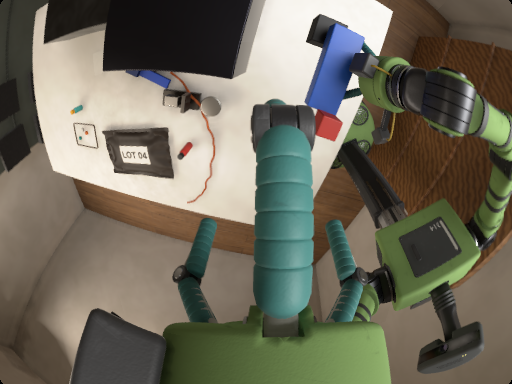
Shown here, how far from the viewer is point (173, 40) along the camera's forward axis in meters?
0.144

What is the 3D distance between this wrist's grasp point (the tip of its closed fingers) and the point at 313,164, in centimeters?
64.5

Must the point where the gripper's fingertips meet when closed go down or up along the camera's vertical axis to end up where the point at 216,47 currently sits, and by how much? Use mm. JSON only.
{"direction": "up", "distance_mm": 148}

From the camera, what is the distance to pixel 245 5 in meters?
0.122

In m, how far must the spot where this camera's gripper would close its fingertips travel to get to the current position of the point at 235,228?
2.053

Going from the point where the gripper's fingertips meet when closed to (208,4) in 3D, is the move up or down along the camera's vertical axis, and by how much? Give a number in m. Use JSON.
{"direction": "up", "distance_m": 0.188}

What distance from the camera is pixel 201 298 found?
0.093 meters

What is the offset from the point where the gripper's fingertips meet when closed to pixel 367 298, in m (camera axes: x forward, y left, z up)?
(0.199, -0.237, -0.235)

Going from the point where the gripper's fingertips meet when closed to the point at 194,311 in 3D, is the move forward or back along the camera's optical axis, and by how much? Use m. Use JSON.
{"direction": "back", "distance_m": 0.048}

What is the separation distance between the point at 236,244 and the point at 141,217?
4.215 feet

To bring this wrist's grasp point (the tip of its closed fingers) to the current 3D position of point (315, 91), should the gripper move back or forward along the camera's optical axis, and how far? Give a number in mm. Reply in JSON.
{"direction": "forward", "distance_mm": 114}

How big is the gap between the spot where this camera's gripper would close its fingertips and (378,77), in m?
0.215

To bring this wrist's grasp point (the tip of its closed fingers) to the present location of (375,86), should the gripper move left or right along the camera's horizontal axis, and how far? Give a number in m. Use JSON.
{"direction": "right", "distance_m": 0.147}

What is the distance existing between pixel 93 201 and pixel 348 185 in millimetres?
3239

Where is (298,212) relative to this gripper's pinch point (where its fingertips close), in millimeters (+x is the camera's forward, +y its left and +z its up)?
(-92, 3, -2)

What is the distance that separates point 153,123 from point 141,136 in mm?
76

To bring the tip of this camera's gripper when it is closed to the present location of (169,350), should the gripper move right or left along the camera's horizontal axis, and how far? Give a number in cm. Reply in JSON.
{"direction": "left", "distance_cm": 3.4}

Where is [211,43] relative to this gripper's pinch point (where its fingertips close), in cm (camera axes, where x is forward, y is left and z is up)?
(1.8, 5.6, 15.2)

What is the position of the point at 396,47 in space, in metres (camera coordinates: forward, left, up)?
(0.851, -1.041, 1.071)

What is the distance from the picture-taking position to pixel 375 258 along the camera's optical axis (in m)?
1.445
